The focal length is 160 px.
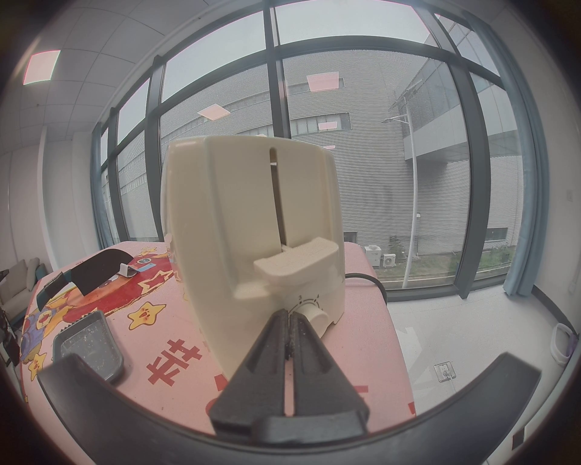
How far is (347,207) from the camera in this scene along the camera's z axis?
1005 mm

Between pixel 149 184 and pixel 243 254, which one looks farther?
pixel 149 184

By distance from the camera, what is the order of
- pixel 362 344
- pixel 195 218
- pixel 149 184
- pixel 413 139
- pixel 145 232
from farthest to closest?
pixel 145 232 > pixel 149 184 > pixel 413 139 > pixel 362 344 > pixel 195 218

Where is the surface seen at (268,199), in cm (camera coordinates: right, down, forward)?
(-1.2, -1.8, 8.4)

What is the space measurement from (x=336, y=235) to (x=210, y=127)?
153.2 centimetres

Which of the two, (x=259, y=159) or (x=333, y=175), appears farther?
(x=333, y=175)

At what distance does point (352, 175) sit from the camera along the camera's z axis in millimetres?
939

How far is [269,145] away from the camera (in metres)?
0.079

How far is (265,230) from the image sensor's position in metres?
0.086

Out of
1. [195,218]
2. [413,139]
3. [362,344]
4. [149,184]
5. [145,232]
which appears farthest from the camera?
[145,232]

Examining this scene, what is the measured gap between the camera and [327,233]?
11.3cm

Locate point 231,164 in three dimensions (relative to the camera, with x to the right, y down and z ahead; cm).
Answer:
(-2.8, -3.2, 6.8)

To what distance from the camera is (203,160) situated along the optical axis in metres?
0.060

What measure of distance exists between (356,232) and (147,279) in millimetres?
1085

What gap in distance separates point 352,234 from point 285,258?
3.442 feet

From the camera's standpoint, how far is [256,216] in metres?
0.081

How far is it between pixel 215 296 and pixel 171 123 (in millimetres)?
2016

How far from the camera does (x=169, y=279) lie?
0.790 feet

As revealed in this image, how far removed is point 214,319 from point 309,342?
0.161 feet

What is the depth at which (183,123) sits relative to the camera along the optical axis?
1.163m

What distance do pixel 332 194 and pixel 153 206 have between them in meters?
1.960

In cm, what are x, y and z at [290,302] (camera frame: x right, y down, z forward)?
(0.1, 4.3, 9.2)

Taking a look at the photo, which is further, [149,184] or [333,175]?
[149,184]
